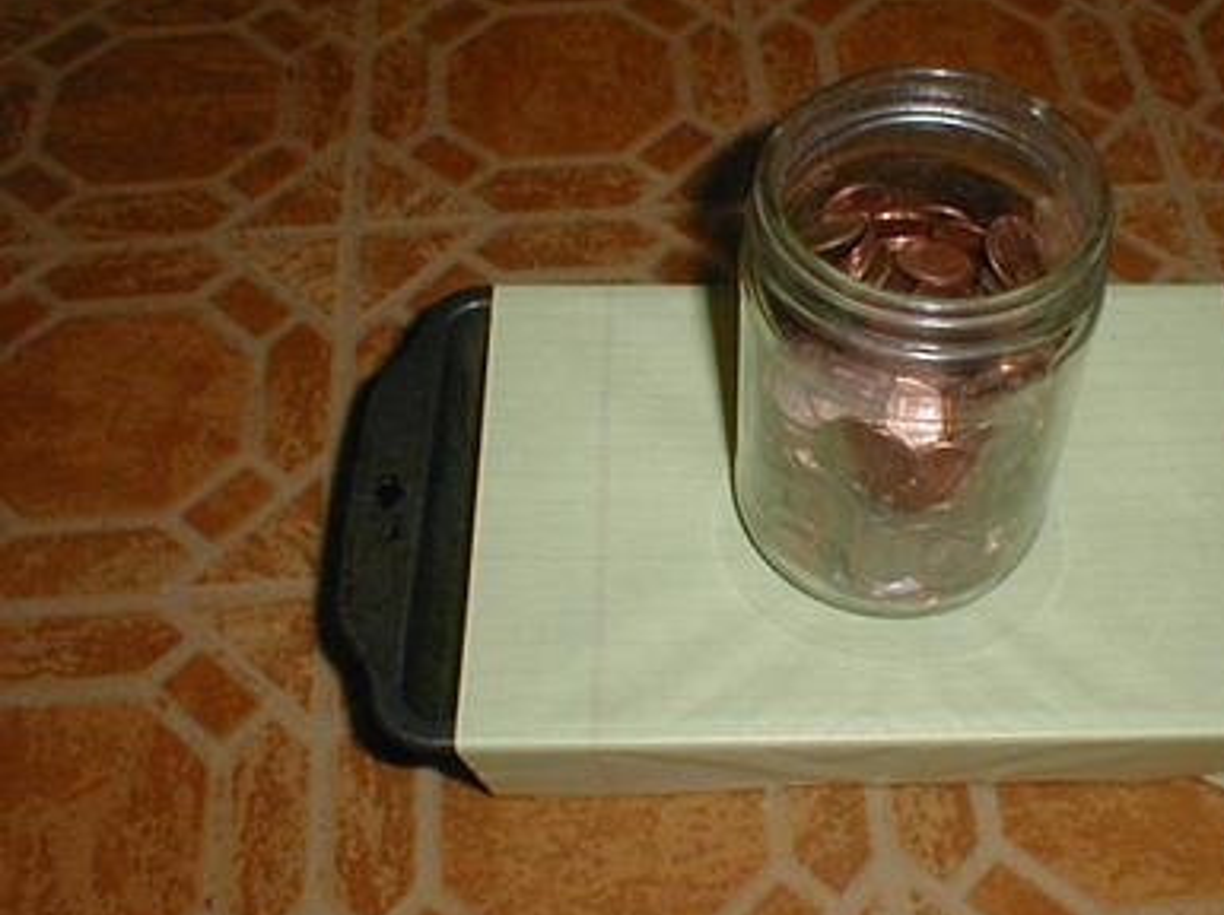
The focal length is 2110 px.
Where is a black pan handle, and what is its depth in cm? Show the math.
Position in the image: (414, 522)
Edges: (395, 741), (433, 306)
Apparent size = √((433 − 395)² + (741 − 306)²) = 437 px
Actual size ≈ 11.3 cm
Distance = focal length × actual size / apparent size = 2110 × 11.3 / 437 = 54.6 cm
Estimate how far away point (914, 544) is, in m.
0.525
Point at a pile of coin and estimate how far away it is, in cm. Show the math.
Position in the image: (907, 424)
Edges: (879, 605), (939, 198)
Apparent size = √((939 − 879)² + (605 − 198)²) = 411 px
Actual size ≈ 10.1 cm
Distance = focal length × actual size / apparent size = 2110 × 10.1 / 411 = 51.9 cm
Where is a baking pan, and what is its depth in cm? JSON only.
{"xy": [443, 478], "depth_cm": 56.3}
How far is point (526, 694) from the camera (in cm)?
51.5
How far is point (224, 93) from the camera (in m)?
0.783
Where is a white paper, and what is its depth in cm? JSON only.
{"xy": [834, 687], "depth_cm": 51.9}
